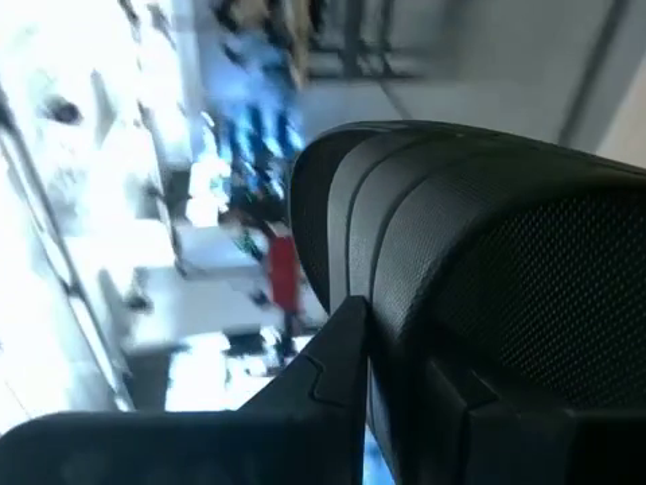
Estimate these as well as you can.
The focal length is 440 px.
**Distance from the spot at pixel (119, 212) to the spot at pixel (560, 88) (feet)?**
11.1 ft

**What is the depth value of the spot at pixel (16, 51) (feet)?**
9.2 ft

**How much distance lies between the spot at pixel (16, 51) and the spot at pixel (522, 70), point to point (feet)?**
9.9 ft

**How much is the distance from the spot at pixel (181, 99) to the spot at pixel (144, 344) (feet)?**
7.8 ft

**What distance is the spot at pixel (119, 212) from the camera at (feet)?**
12.4 ft

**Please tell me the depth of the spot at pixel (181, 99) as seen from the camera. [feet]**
11.2 ft

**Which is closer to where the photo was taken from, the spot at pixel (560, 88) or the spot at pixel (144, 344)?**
The spot at pixel (560, 88)

